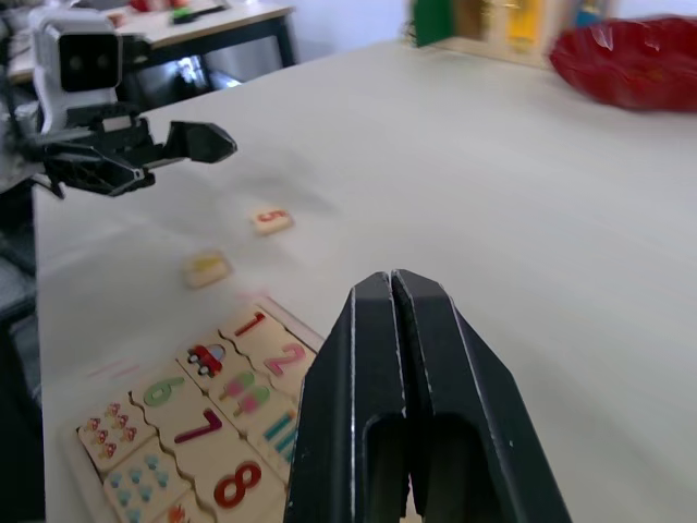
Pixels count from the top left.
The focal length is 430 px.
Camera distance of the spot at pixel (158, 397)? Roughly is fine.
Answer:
Around 0.22 meters
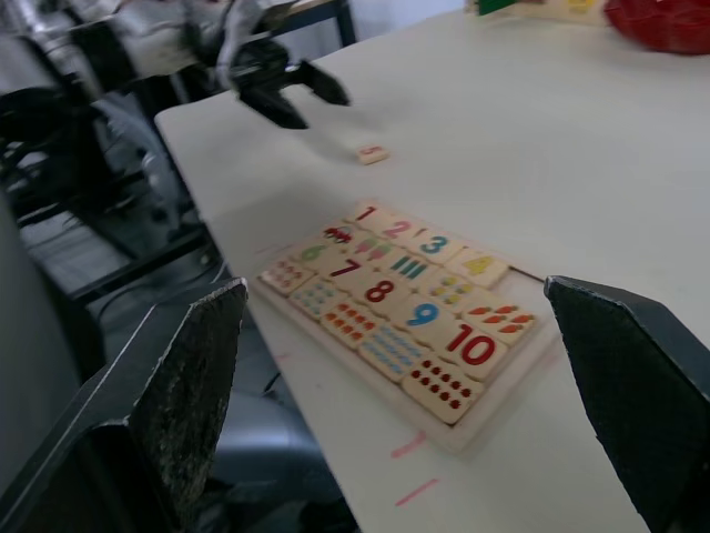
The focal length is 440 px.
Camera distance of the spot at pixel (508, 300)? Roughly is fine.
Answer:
Around 0.26 meters
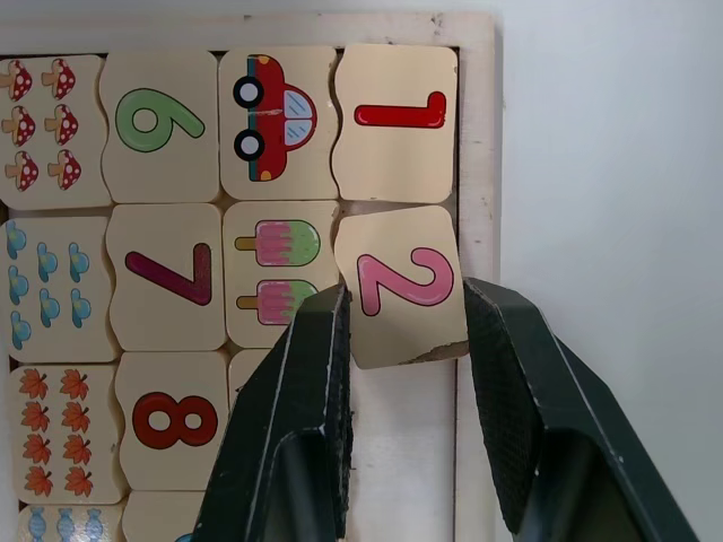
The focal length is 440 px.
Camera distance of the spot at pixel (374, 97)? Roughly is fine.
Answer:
Around 0.10 meters
